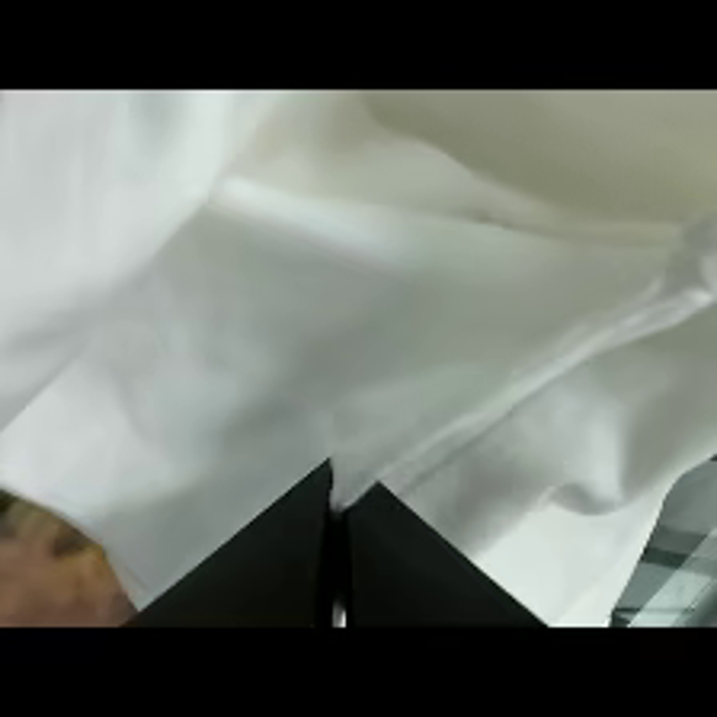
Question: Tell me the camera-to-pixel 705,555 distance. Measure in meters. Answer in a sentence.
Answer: Pixel 705,555 appears at a camera distance of 0.41 metres.

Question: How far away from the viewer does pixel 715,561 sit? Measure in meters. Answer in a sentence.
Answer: From the lens, pixel 715,561 is about 0.42 metres away.

